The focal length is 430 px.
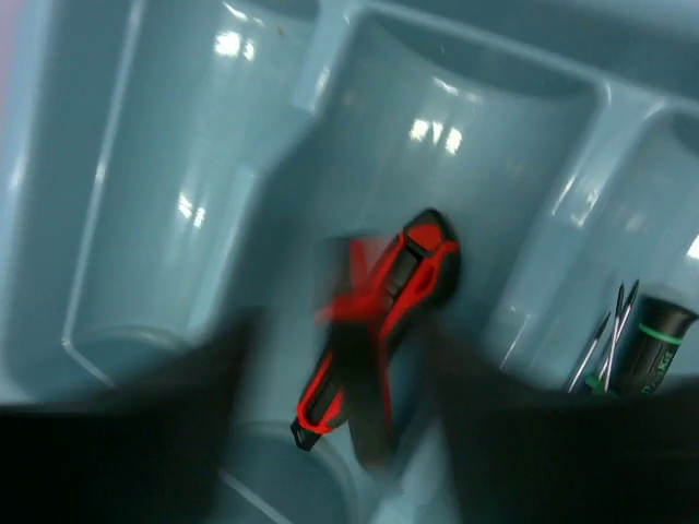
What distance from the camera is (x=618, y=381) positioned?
0.631 ft

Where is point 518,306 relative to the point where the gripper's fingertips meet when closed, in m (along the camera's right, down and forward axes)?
(0.064, -0.003, 0.000)

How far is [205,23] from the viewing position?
243 mm

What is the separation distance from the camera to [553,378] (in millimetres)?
207

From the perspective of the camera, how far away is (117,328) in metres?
0.296

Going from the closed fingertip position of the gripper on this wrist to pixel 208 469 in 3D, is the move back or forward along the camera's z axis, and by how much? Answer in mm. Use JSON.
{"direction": "back", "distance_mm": 69}

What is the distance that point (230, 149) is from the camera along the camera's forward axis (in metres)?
0.264

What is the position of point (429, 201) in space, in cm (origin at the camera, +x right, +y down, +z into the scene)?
(4.0, -3.4, 21.9)

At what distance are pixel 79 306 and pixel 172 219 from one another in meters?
0.082

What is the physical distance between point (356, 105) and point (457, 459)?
0.576 ft

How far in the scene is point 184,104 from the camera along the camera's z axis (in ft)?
0.841

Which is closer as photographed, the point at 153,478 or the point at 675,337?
the point at 153,478

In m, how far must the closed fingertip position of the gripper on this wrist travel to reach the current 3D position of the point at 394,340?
0.074

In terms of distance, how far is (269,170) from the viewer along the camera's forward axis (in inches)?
7.34

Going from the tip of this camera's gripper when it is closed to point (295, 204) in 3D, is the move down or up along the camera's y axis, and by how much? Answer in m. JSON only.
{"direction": "up", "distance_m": 0.047}

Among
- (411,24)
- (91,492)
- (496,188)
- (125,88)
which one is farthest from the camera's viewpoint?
(125,88)

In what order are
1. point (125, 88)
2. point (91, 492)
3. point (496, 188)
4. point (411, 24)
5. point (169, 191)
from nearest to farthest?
point (91, 492), point (411, 24), point (496, 188), point (125, 88), point (169, 191)

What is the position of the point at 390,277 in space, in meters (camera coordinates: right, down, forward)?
(0.019, 0.005, 0.213)

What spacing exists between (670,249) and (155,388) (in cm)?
20.7

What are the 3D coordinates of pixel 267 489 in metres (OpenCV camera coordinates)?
(-0.049, 0.127, 0.242)

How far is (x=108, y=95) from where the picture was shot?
0.229m

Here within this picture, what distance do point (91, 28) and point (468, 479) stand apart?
0.253m

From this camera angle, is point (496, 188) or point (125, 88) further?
point (125, 88)

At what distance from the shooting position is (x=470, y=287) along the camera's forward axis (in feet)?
0.706

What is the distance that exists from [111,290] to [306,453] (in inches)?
6.58

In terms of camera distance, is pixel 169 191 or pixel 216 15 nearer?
pixel 216 15

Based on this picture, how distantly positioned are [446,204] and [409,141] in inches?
1.49
